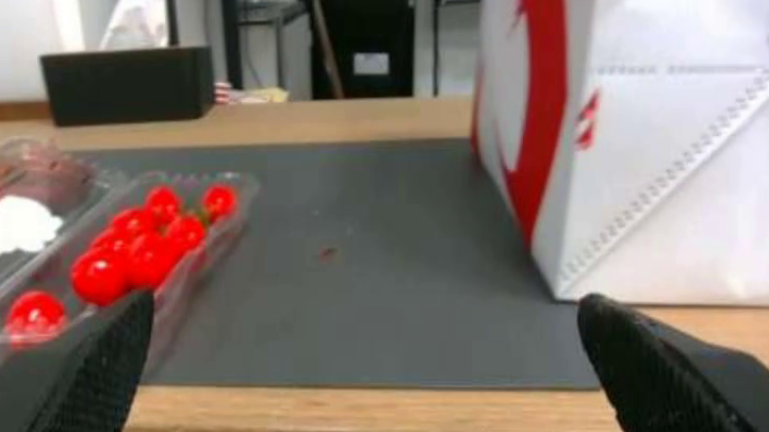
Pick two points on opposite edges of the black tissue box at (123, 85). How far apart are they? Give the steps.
True size ≈ 24.1 cm
Edge pixels: (47, 90), (213, 81)
Size in the image = √((213 − 47)² + (90 − 81)²) = 166 px
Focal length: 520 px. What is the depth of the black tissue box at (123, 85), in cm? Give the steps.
Distance = focal length × true size ÷ size in the image = 520 × 24.1 ÷ 166 = 75.5 cm
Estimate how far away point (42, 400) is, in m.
0.08
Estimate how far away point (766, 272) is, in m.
0.26
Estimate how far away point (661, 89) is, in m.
0.24
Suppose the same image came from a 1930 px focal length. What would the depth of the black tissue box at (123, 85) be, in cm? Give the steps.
Distance = focal length × true size ÷ size in the image = 1930 × 24.1 ÷ 166 = 280.2 cm
